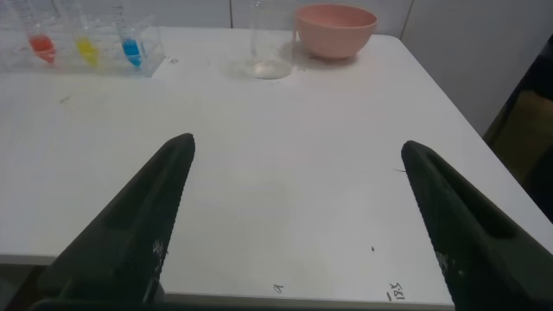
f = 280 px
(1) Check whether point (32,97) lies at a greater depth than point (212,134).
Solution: Yes
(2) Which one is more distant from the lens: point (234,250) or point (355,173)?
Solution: Looks like point (355,173).
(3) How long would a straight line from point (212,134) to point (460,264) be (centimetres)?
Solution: Approximately 31.5 cm.
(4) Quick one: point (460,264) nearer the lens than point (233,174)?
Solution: Yes
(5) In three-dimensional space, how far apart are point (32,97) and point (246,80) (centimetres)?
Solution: Roughly 32.3 cm in a straight line.
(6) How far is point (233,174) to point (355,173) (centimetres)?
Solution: My estimate is 13.6 cm.
